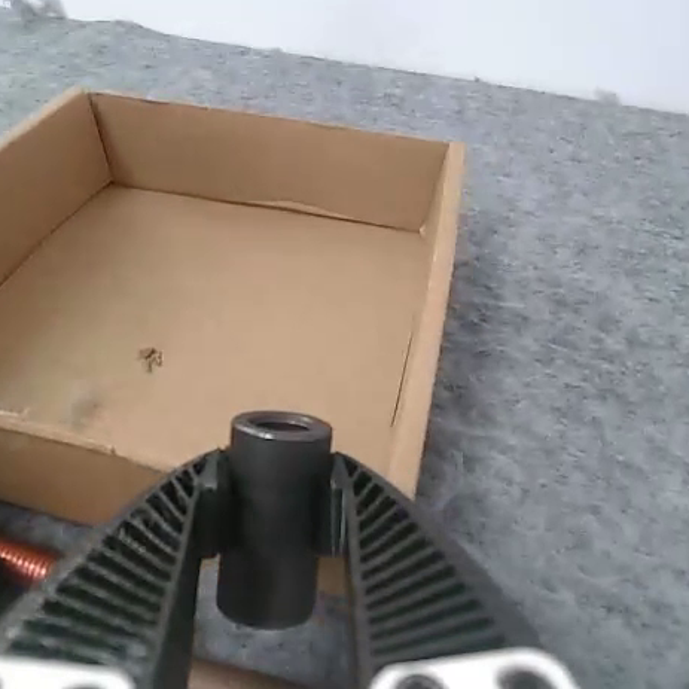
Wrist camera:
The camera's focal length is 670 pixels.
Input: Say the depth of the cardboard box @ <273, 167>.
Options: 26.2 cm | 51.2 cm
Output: 26.2 cm
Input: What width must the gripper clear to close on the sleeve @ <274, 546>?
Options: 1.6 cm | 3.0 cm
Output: 1.6 cm
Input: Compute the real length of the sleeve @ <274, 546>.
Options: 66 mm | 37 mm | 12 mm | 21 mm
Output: 37 mm
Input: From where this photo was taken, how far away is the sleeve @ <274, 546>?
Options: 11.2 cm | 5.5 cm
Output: 11.2 cm
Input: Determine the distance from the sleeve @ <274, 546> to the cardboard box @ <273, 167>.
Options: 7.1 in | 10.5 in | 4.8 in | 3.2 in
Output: 7.1 in
